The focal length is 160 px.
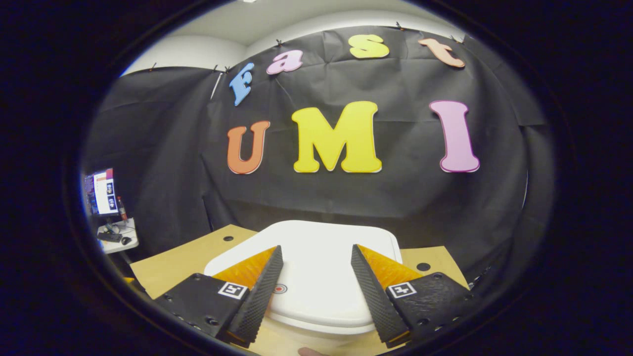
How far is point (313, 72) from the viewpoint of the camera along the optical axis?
1.852 ft

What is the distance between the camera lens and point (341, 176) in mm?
574

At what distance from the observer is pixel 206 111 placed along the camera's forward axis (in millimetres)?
841

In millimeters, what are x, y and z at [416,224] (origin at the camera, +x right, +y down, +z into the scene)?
(359, 168, 475)

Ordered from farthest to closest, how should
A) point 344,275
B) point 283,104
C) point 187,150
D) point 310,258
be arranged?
1. point 187,150
2. point 283,104
3. point 310,258
4. point 344,275

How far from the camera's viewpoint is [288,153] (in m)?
0.654

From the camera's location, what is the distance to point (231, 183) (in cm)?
80.1

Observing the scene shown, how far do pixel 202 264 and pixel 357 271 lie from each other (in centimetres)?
63.0

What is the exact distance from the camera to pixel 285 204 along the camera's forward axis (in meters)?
0.684

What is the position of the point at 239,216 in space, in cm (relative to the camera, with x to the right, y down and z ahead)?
(-45.8, 21.6, 82.0)

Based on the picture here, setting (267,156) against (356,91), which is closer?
(356,91)

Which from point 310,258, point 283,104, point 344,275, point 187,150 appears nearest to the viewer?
point 344,275

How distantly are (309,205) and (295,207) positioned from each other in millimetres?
69

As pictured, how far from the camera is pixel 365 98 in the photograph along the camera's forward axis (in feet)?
1.623

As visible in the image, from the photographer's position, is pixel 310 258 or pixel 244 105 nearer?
pixel 310 258

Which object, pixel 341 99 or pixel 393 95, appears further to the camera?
pixel 341 99

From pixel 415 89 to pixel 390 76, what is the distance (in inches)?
4.54

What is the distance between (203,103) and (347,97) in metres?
1.057

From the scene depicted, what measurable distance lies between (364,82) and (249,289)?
2.330 ft

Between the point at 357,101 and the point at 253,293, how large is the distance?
64.5cm

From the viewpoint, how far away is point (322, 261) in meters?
0.152

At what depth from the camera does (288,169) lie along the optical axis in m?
0.663

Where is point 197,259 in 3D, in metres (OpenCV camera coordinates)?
(-0.500, 0.355, 0.437)
